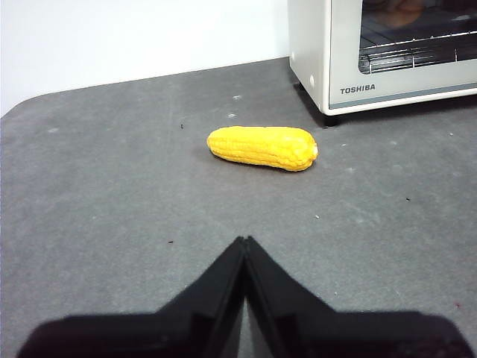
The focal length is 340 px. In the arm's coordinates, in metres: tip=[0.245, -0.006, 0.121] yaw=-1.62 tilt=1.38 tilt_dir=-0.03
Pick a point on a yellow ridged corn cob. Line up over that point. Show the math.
Yellow ridged corn cob: pixel (288, 148)
Where the gripper would land: below the picture
Gap right in the picture ≈ 0.036 m
Gap up in the picture ≈ 0.218 m
Picture right, in the arm's axes = (cos(yaw), sin(yaw)) = (cos(-1.62), sin(-1.62)) = (-0.049, -0.999)
Picture up, in the arm's axes = (-sin(yaw), cos(yaw)) = (0.999, -0.049)
Move = gap right × picture right + gap up × picture up = 0.036 × (-0.049, -0.999) + 0.218 × (0.999, -0.049) = (0.216, -0.047) m
New position = tip + move = (0.245, -0.006) + (0.216, -0.047) = (0.461, -0.053) m
Length of the move = √(0.216² + (-0.047)²) = 0.221 m
Lined up already (within 0.02 m)? 0.221 ≥ 0.02, so no
